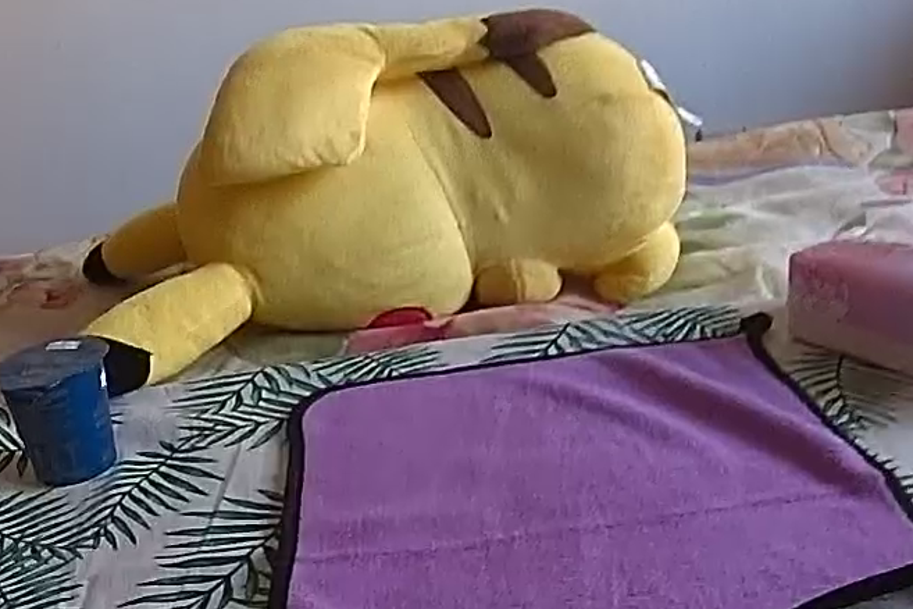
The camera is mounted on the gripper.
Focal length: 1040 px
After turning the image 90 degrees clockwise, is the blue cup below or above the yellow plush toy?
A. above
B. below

A. above

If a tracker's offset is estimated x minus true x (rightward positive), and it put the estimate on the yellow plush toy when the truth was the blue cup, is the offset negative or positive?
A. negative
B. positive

B. positive

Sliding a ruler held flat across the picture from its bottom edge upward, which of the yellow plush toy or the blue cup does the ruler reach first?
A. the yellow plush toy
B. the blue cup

B. the blue cup

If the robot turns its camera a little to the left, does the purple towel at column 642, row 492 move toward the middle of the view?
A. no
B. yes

A. no

